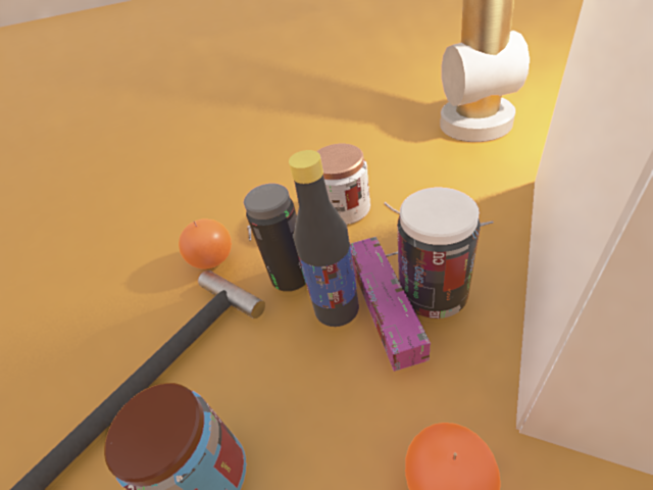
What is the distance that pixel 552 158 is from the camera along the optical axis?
1.578 feet

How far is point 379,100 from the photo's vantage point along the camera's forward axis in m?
0.939

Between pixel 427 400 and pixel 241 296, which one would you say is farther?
pixel 241 296

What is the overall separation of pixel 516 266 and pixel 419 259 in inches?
7.47

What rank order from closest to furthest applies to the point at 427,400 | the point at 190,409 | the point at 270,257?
1. the point at 190,409
2. the point at 427,400
3. the point at 270,257

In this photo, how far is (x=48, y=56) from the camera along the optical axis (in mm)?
1730

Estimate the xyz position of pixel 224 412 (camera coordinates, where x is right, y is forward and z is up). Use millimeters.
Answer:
(-115, 440, -189)

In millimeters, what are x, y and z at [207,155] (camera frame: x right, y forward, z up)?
(-265, 871, 199)

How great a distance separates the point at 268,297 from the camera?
0.551 meters

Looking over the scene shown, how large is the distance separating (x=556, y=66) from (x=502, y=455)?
919mm

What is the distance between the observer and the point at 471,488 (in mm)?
299

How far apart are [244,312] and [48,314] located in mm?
318

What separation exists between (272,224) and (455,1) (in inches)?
54.81

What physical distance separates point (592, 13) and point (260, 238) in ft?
1.375

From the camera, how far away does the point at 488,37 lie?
649mm

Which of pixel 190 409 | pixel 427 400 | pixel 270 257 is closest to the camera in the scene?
pixel 190 409

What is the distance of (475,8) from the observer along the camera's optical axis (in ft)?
2.074

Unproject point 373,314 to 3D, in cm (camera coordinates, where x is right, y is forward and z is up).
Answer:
(5.8, 47.7, -8.6)

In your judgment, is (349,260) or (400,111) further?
(400,111)

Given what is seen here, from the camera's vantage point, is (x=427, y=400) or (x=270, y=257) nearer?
(x=427, y=400)

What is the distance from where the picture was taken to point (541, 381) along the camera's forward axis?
314 mm

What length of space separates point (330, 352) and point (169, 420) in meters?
0.208

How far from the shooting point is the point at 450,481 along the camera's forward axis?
30.2 centimetres
